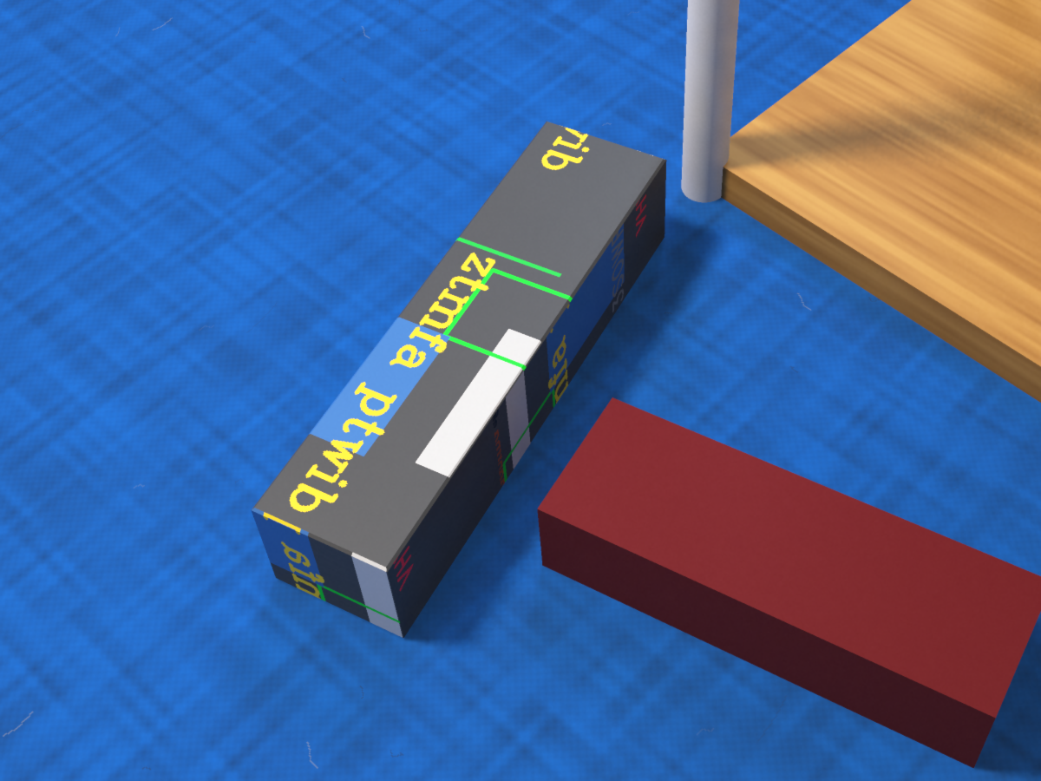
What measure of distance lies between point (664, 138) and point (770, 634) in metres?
0.221

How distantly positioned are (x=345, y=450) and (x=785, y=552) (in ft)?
0.416

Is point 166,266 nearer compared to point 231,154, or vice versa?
point 166,266

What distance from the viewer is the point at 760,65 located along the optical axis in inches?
22.67

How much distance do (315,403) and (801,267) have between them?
0.561 ft

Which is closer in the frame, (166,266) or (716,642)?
(716,642)

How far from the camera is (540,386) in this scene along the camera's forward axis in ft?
1.511

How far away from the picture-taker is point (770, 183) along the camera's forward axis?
515 mm

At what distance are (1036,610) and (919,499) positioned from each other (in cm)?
6.6

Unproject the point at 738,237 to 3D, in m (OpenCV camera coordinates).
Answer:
(0.076, -0.053, 0.521)

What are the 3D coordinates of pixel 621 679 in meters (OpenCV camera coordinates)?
(0.028, 0.081, 0.419)

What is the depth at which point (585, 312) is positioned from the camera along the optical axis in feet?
1.556

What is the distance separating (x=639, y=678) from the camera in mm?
419

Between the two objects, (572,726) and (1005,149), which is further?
(1005,149)

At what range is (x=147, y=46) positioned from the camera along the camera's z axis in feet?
1.986

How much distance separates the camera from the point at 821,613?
394 millimetres

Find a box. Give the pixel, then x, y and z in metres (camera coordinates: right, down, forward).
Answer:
[463, 379], at (-0.017, -0.003, 0.440)

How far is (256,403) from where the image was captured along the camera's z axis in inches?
19.21
